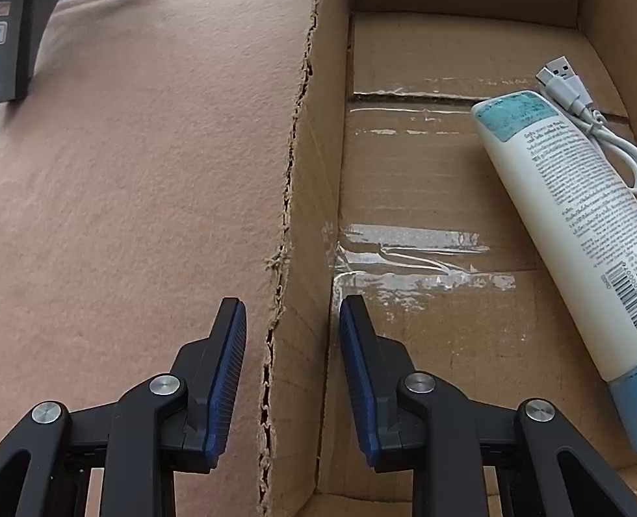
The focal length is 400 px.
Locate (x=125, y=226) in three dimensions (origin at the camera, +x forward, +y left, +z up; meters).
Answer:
(0.160, 0.085, 0.012)

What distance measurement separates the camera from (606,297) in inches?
3.91

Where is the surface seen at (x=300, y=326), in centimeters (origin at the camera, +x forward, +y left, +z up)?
(9.5, 0.4, -1.6)

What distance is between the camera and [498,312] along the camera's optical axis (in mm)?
128

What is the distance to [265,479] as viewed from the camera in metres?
0.066

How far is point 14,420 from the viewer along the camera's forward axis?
0.126 meters

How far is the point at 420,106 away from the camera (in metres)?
0.168

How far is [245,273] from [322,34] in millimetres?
92

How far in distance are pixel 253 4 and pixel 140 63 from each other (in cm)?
8.5

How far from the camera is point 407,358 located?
9.4 cm

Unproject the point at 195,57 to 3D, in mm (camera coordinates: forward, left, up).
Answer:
(203, 72, 117)

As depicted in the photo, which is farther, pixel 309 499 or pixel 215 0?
pixel 215 0

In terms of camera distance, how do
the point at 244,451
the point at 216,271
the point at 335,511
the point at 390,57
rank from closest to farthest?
the point at 335,511
the point at 244,451
the point at 216,271
the point at 390,57

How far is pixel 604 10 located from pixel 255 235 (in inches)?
9.09

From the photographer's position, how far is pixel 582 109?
0.461ft

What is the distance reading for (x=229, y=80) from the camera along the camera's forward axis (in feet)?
0.626

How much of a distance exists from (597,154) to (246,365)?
0.485 feet

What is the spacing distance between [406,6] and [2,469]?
0.264m

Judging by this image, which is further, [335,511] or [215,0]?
[215,0]

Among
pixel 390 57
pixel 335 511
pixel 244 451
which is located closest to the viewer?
pixel 335 511

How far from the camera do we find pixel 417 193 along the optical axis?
0.150m

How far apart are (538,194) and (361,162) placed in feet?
0.237

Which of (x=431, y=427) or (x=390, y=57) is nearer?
(x=431, y=427)
